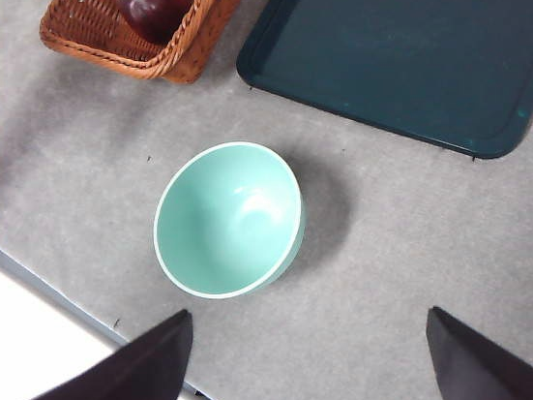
lateral correction for the green bowl at pixel x=229, y=219: left
gripper advance to level with the green bowl at pixel x=229, y=219: 244 mm
